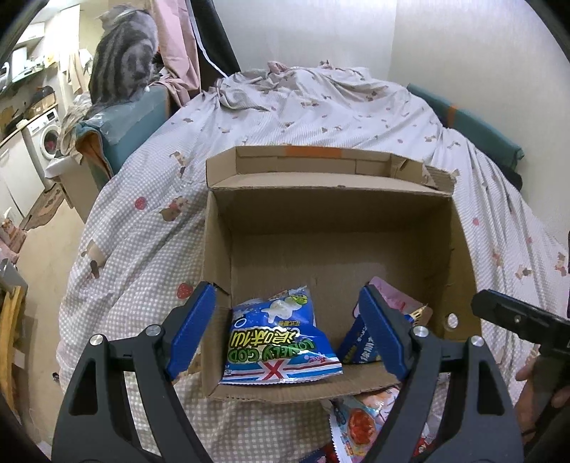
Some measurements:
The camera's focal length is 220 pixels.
[request] Is distance camera to the pink pouch near (395, 299) smaller than 300 mm? Yes or no?
[reply] Yes.
[request] Give me the depth of the blue Lonely God bag near (278, 338).
[reply] 174 mm.
[request] In the actual world, pixel (273, 274) is how far from pixel (281, 180)?
[reply] 119 mm.
[request] If you measured from the camera, would pixel (338, 63) or the open cardboard box near (331, 203) be closer?
[reply] The open cardboard box near (331, 203).
[request] What is the distance between the camera and pixel (129, 341)?
[reply] 61 mm.
[request] Range to pixel (281, 180)?
[reply] 203 mm.
